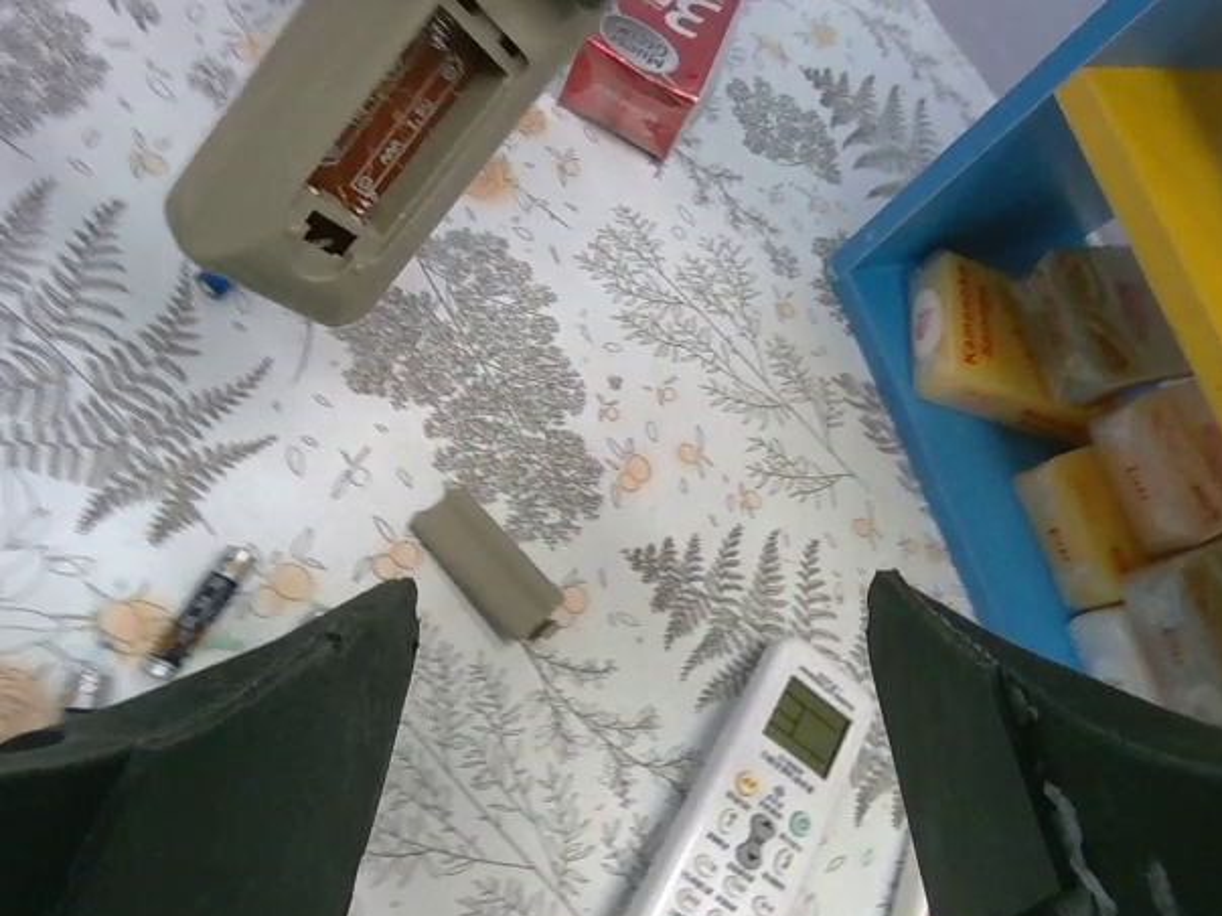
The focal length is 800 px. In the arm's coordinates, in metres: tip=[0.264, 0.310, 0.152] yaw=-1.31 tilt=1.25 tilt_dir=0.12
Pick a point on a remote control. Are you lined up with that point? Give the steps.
Remote control: at (714, 902)
Going straight down, the gripper lands at: (490, 679)
Offset right in the picture ≈ 0.073 m
Offset up in the picture ≈ -0.069 m
Picture right, in the arm's axes = (cos(yaw), sin(yaw)) = (cos(-1.31), sin(-1.31)) = (0.258, -0.966)
Picture up, in the arm's axes = (-sin(yaw), cos(yaw)) = (0.966, 0.258)
Move = offset right · picture right + offset up · picture up = 0.073 · (0.258, -0.966) + (-0.069) · (0.966, 0.258) = (-0.048, -0.088) m
Goal = tip + move = (0.264, 0.310) + (-0.048, -0.088) = (0.216, 0.222) m
Distance to move = √((-0.048)² + (-0.088)²) = 0.100 m
Lined up (within 0.02 m)? 0.100 ≥ 0.02, so no
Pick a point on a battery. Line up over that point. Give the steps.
Battery: at (442, 59)
Going straight down, the gripper lands at: (490, 679)
Offset right in the picture ≈ -0.048 m
Offset up in the picture ≈ 0.105 m
Picture right, in the arm's axes = (cos(yaw), sin(yaw)) = (cos(-1.31), sin(-1.31)) = (0.258, -0.966)
Picture up, in the arm's axes = (-sin(yaw), cos(yaw)) = (0.966, 0.258)
Move = offset right · picture right + offset up · picture up = -0.048 · (0.258, -0.966) + 0.105 · (0.966, 0.258) = (0.089, 0.073) m
Goal = tip + move = (0.264, 0.310) + (0.089, 0.073) = (0.353, 0.383) m
Distance to move = √(0.089² + 0.073²) = 0.115 m
Already lined up (within 0.02 m)? 0.115 ≥ 0.02, so no
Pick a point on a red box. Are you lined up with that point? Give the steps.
Red box: at (641, 75)
Going straight down, the gripper lands at: (490, 679)
Offset right in the picture ≈ 0.037 m
Offset up in the picture ≈ 0.243 m
Picture right, in the arm's axes = (cos(yaw), sin(yaw)) = (cos(-1.31), sin(-1.31)) = (0.258, -0.966)
Picture up, in the arm's axes = (-sin(yaw), cos(yaw)) = (0.966, 0.258)
Move = offset right · picture right + offset up · picture up = 0.037 · (0.258, -0.966) + 0.243 · (0.966, 0.258) = (0.244, 0.027) m
Goal = tip + move = (0.264, 0.310) + (0.244, 0.027) = (0.508, 0.337) m
Distance to move = √(0.244² + 0.027²) = 0.245 m
Lined up (within 0.02 m)? 0.245 ≥ 0.02, so no
